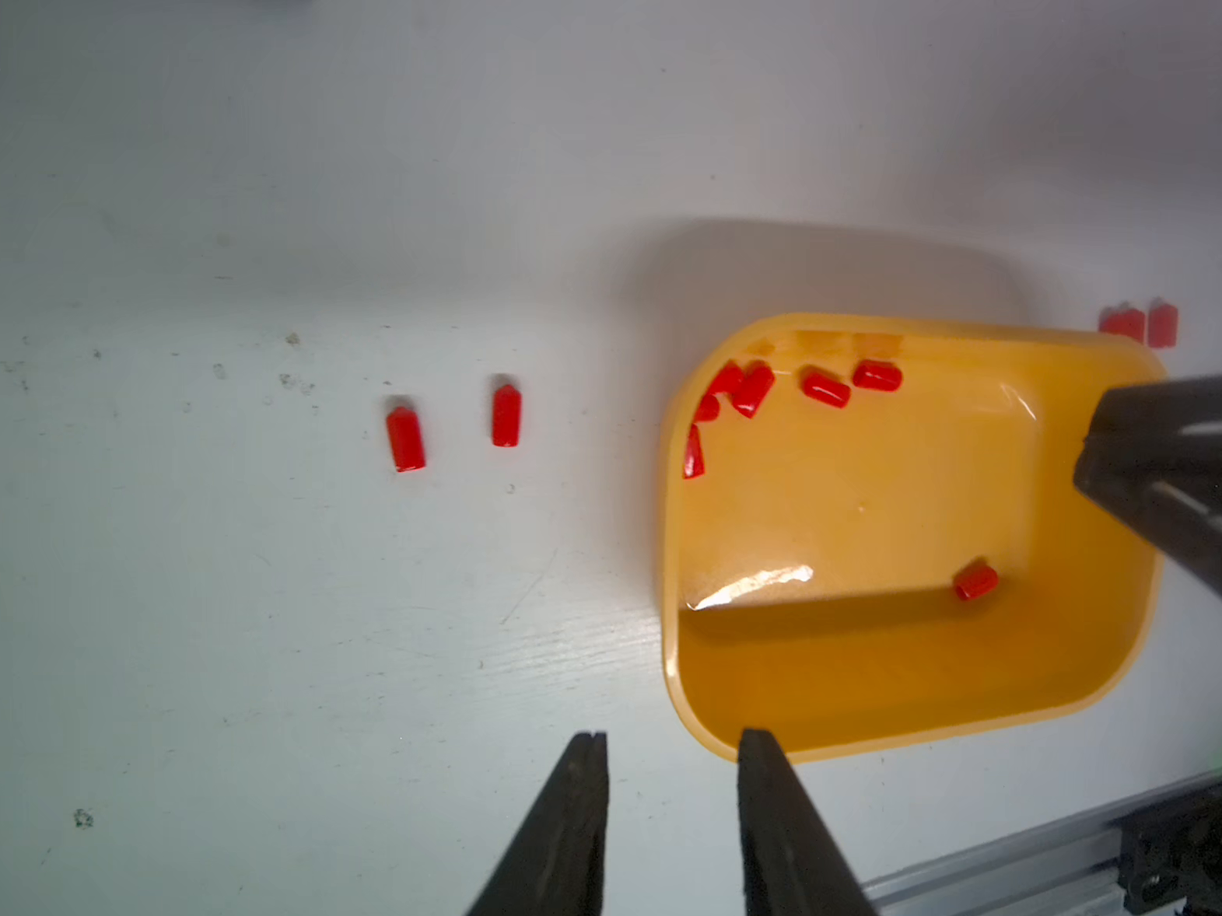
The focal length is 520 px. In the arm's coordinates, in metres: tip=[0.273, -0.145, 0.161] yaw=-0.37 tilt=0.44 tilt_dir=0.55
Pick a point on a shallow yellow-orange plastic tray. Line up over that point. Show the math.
Shallow yellow-orange plastic tray: pixel (822, 636)
Where the gripper would land: (588, 534)
Error right in the picture ≈ 0.119 m
Error up in the picture ≈ -0.058 m
Picture right, in the arm's axes = (cos(yaw), sin(yaw)) = (cos(-0.37), sin(-0.37)) = (0.932, -0.362)
Picture up, in the arm's axes = (-sin(yaw), cos(yaw)) = (0.362, 0.932)
Move = error right · picture right + error up · picture up = 0.119 · (0.932, -0.362) + (-0.058) · (0.362, 0.932) = (0.090, -0.097) m
Goal = tip + move = (0.273, -0.145) + (0.090, -0.097) = (0.363, -0.242) m
Length of the move = √(0.090² + (-0.097)²) = 0.132 m
Lined up before moving (within 0.02 m)? 0.132 ≥ 0.02, so no
